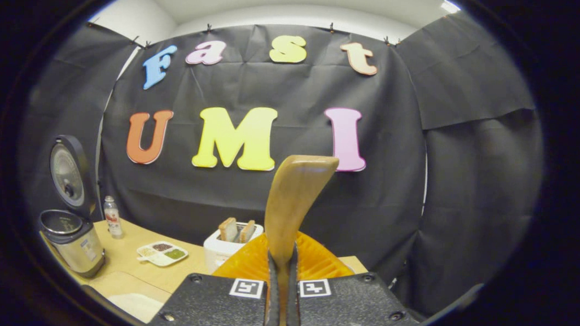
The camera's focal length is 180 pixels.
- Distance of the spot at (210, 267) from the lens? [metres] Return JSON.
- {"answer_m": 0.320}
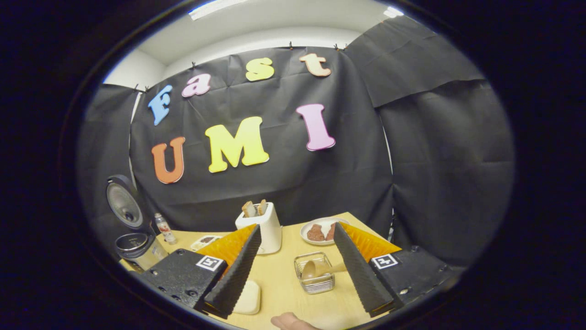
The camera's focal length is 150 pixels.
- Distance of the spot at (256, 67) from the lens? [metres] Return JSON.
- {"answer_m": 0.785}
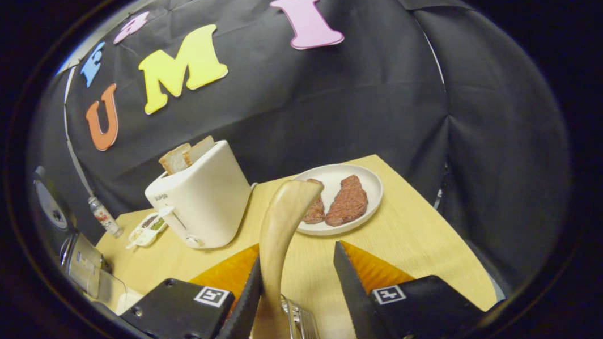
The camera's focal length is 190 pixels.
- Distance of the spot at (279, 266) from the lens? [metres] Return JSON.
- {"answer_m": 0.105}
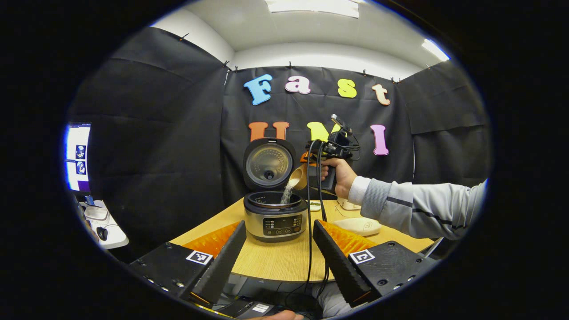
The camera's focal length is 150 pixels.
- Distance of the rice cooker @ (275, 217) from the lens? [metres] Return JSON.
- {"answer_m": 0.394}
